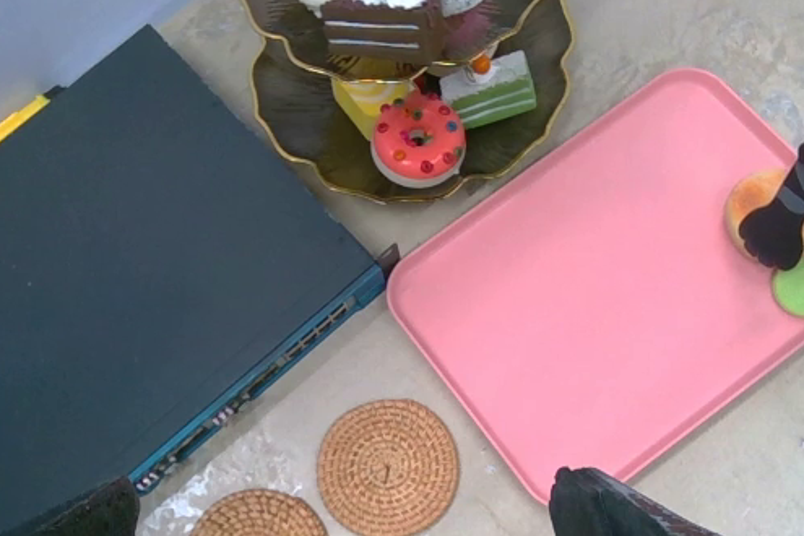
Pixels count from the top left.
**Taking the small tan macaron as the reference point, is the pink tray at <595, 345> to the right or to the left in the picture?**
left

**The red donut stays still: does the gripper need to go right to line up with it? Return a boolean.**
true

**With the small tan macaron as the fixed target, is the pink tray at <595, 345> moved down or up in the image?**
up

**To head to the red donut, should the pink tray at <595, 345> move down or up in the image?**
up

